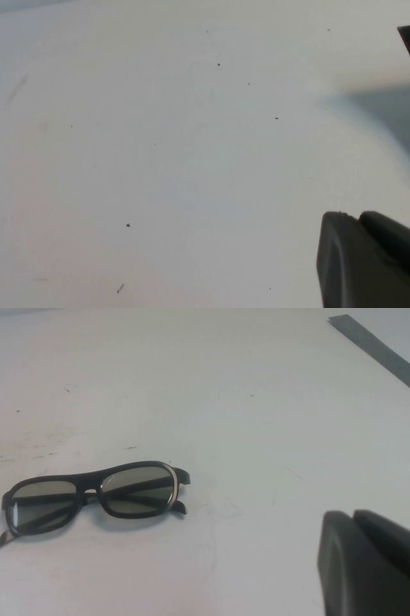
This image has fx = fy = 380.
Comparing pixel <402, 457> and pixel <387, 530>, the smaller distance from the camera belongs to pixel <387, 530>.
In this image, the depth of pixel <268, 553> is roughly 0.269 m.
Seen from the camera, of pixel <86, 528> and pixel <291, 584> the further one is pixel <86, 528>.
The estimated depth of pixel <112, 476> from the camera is 0.309 m.
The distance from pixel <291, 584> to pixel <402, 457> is 0.166 m.
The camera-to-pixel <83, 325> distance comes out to 0.600 m.
